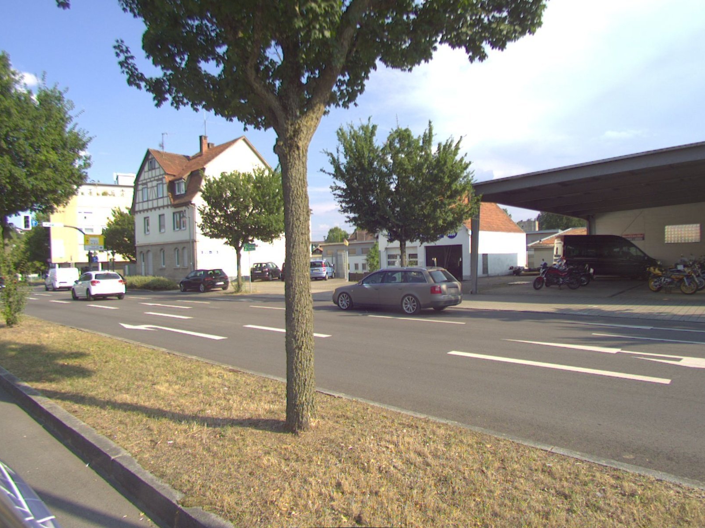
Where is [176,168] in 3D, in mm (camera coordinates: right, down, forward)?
(-15677, -8261, 39362)

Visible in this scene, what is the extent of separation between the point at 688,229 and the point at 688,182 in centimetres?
1187

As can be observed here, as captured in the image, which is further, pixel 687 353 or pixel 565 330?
pixel 565 330

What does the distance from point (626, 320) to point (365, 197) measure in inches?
427

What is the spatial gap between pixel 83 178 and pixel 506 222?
3397cm

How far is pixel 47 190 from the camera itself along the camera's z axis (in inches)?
395

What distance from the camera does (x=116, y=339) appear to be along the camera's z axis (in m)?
8.83

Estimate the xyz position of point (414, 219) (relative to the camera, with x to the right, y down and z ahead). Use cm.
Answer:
(248, -172, 1739)

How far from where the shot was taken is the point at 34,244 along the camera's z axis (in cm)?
7691

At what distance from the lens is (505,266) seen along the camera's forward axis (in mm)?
35425

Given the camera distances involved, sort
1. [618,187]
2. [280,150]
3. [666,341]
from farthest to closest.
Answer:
[618,187], [666,341], [280,150]

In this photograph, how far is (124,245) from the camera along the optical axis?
156 feet

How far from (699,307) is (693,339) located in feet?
19.7

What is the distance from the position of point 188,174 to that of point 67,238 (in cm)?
4092

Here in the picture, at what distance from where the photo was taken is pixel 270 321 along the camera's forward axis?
1264cm

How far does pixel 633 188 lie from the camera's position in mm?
22278

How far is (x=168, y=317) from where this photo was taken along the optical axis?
1445 cm

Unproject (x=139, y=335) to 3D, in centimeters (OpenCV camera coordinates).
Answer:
(-489, 161, 1020)

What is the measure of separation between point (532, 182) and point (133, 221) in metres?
44.1

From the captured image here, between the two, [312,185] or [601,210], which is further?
[601,210]

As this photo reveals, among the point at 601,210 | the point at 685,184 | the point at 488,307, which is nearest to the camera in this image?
the point at 488,307

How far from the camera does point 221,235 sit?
26.1m

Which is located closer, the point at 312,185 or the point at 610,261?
the point at 312,185
